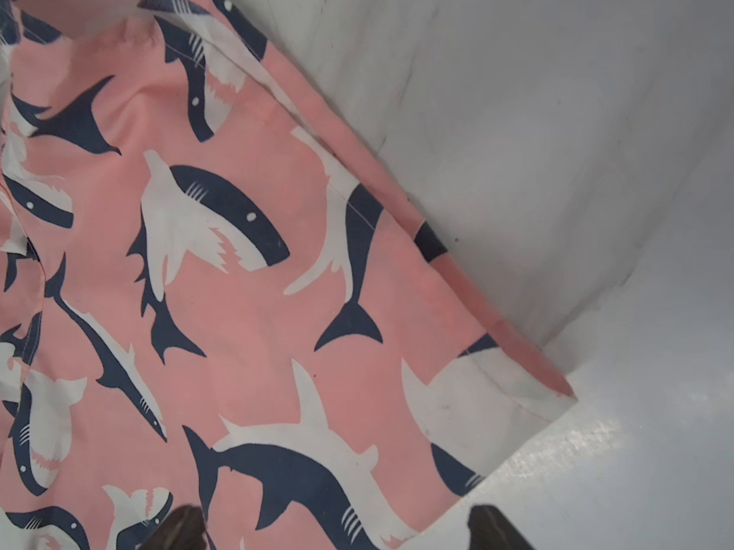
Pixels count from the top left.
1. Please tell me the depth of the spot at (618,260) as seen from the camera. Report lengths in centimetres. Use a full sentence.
The camera sees the spot at (618,260) at a depth of 13.4 centimeters.
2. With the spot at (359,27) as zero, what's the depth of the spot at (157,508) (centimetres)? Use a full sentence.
Taking the spot at (359,27) as the reference, the spot at (157,508) is farther away by 9.8 centimeters.
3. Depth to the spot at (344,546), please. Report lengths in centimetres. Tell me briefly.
The spot at (344,546) is at a depth of 17.8 centimeters.
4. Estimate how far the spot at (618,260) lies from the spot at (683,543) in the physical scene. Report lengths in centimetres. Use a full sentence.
The spot at (618,260) lies at a distance from the spot at (683,543) of about 9.1 centimeters.
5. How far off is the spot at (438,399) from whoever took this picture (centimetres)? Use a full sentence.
The spot at (438,399) has a depth from the camera of 15.8 centimeters.
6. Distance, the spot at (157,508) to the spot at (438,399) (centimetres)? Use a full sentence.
From the spot at (157,508) to the spot at (438,399) it is 22.6 centimeters.
